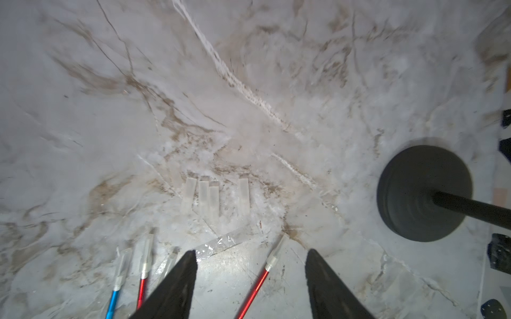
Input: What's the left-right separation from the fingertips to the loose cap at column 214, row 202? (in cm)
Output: Estimate: 5 cm to the left.
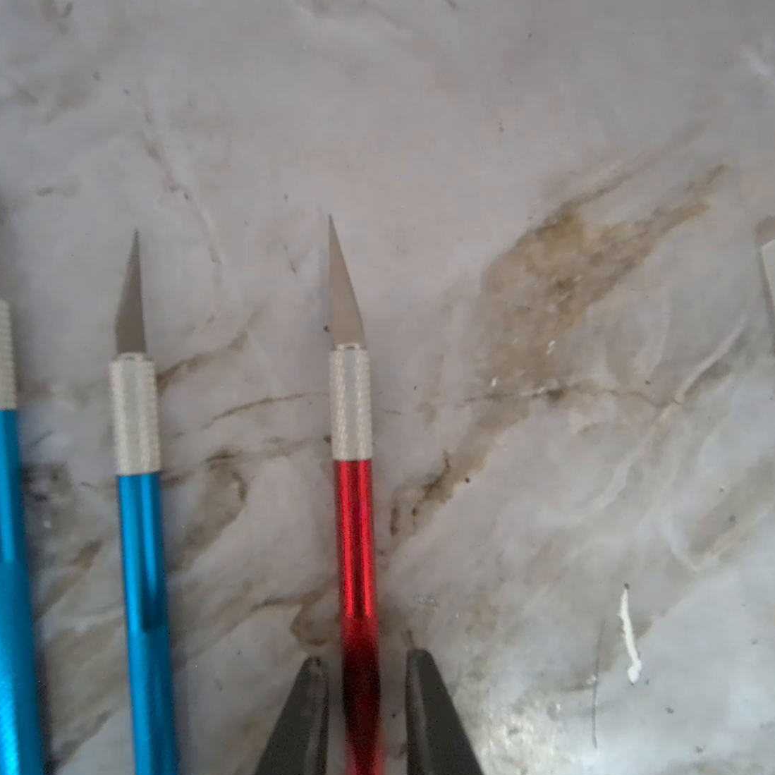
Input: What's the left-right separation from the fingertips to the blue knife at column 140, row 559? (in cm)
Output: Estimate: 4 cm to the left.
